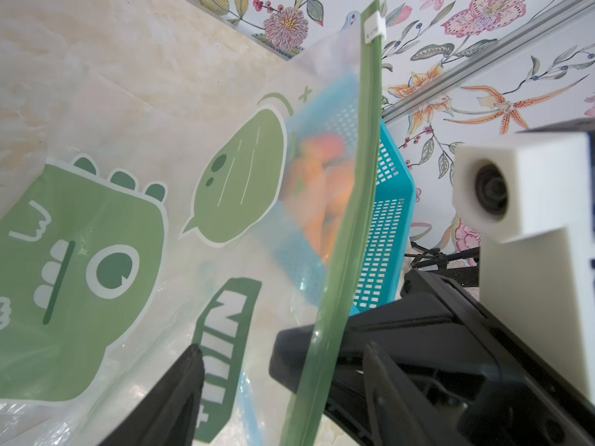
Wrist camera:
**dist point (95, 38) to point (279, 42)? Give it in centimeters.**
33.8 cm

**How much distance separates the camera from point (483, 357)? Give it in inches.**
3.7 in

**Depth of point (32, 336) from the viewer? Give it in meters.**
0.177 m

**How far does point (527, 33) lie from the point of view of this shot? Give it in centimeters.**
59.6 cm

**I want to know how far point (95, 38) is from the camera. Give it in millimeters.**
252 mm

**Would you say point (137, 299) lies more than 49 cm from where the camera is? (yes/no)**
No

